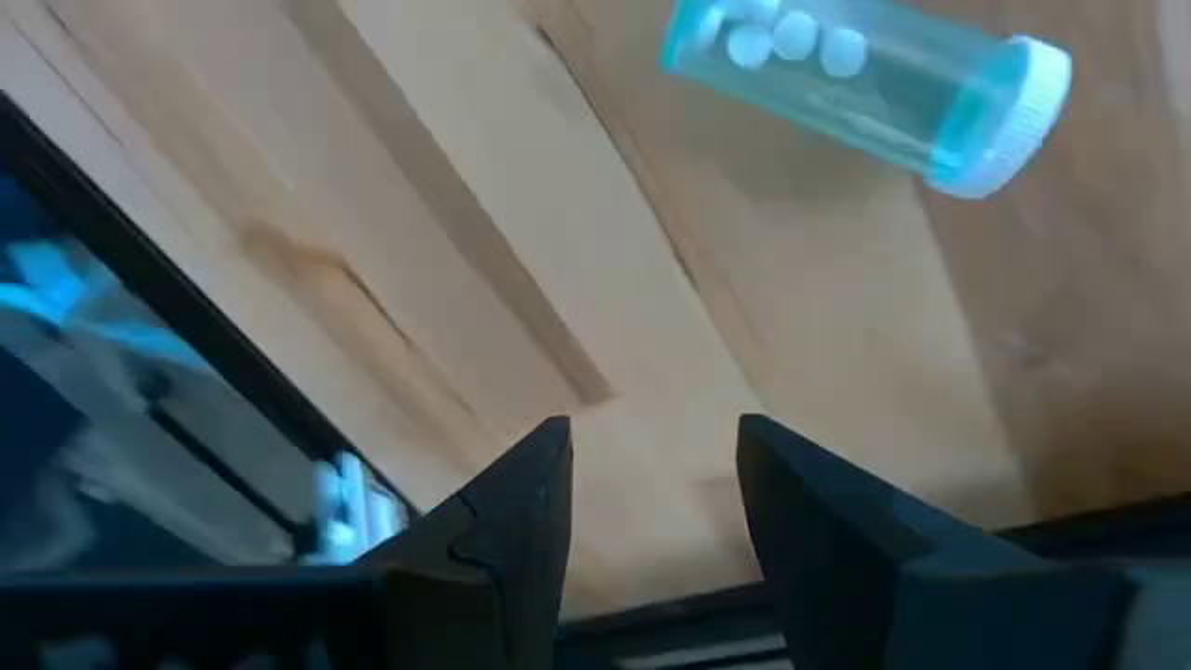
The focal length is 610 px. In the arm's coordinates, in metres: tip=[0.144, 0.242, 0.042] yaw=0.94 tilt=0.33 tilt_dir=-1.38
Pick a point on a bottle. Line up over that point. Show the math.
Bottle: at (940, 95)
Going straight down, the gripper lands at: (698, 294)
Error right in the image ≈ 0.040 m
Error up in the image ≈ 0.053 m
Image right, in the arm's axes = (cos(yaw), sin(yaw)) = (cos(0.94), sin(0.94)) = (0.590, 0.808)
Image up, in the arm's axes = (-sin(yaw), cos(yaw)) = (-0.808, 0.590)
Move = error right × image right + error up × image up = 0.040 × (0.590, 0.808) + 0.053 × (-0.808, 0.590) = (-0.019, 0.064) m
Target = tip + move = (0.144, 0.242) + (-0.019, 0.064) = (0.125, 0.306) m
Length of the move = √((-0.019)² + 0.064²) = 0.067 m
Lined up already (within 0.02 m)? 0.067 ≥ 0.02, so no
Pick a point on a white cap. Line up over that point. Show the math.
White cap: at (1031, 118)
Going straight down, the gripper lands at: (698, 294)
Error right in the image ≈ 0.052 m
Error up in the image ≈ 0.052 m
Image right, in the arm's axes = (cos(yaw), sin(yaw)) = (cos(0.94), sin(0.94)) = (0.590, 0.808)
Image up, in the arm's axes = (-sin(yaw), cos(yaw)) = (-0.808, 0.590)
Move = error right × image right + error up × image up = 0.052 × (0.590, 0.808) + 0.052 × (-0.808, 0.590) = (-0.011, 0.073) m
Target = tip + move = (0.144, 0.242) + (-0.011, 0.073) = (0.133, 0.315) m
Length of the move = √((-0.011)² + 0.073²) = 0.074 m
Lined up already (within 0.02 m)? 0.074 ≥ 0.02, so no
